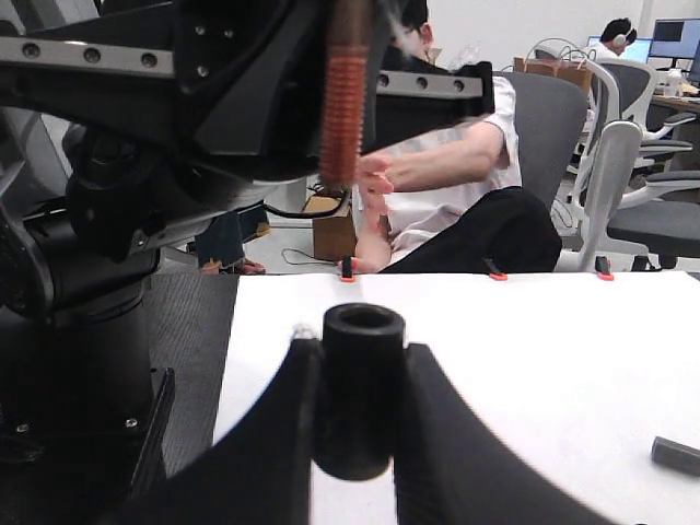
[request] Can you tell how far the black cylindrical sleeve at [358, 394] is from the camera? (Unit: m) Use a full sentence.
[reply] The black cylindrical sleeve at [358, 394] has a depth from the camera of 0.103 m.
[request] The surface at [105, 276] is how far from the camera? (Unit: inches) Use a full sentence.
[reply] From the lens, the surface at [105, 276] is about 12.9 in away.
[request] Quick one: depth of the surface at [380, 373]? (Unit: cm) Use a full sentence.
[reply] Relative to the camera, the surface at [380, 373] sits at a depth of 10.3 cm.
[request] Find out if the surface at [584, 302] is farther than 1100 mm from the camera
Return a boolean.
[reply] False
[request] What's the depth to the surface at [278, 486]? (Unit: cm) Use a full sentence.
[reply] The distance from the camera to the surface at [278, 486] is 6.6 cm.
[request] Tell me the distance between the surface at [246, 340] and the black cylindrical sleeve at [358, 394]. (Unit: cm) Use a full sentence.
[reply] A string stretched from the surface at [246, 340] to the black cylindrical sleeve at [358, 394] would measure 43.1 cm.
